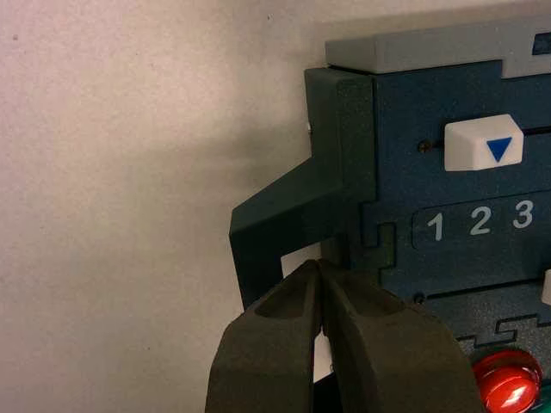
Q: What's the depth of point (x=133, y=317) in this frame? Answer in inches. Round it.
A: About 9 inches
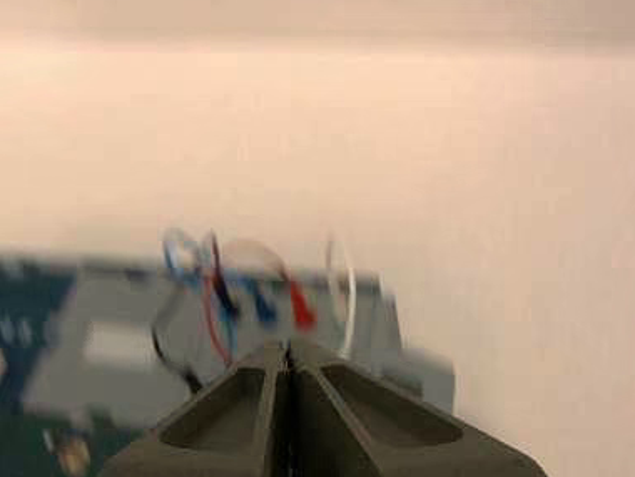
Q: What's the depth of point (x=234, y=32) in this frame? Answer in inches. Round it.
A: About 29 inches
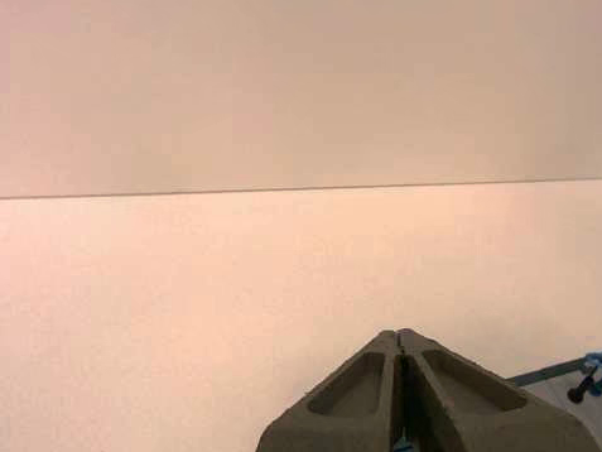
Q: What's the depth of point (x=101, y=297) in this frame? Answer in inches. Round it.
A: About 22 inches
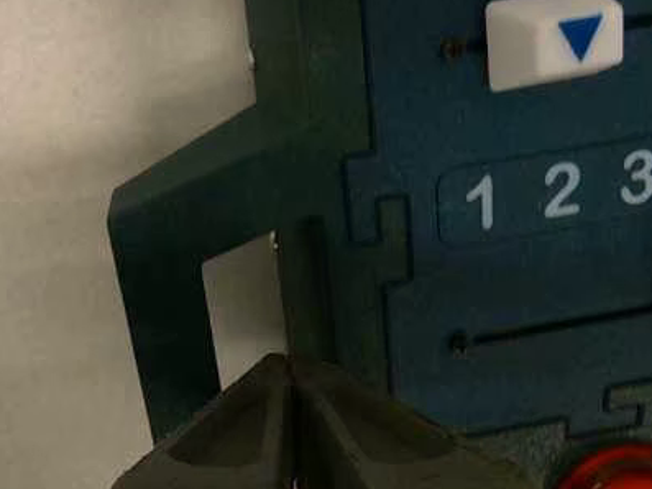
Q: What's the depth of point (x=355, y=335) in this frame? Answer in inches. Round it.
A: About 5 inches
